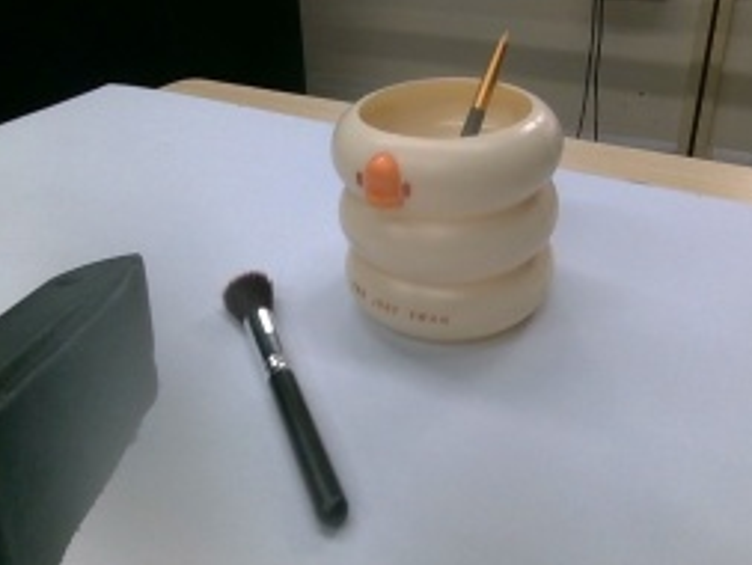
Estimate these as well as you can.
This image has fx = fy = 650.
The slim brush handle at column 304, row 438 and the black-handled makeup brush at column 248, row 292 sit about 3.8 inches from each other.
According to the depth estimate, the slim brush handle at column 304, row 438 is 9.5 inches from the camera.
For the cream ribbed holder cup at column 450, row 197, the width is 3.8 inches.
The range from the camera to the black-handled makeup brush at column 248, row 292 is 12.5 inches.
